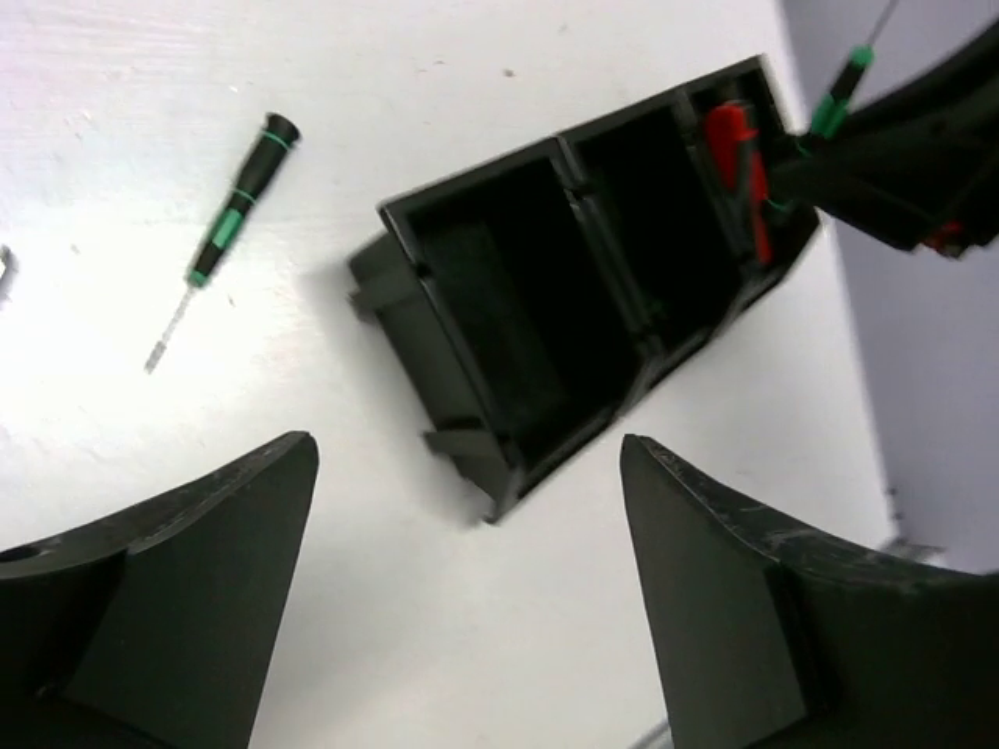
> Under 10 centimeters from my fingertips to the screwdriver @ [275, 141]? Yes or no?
No.
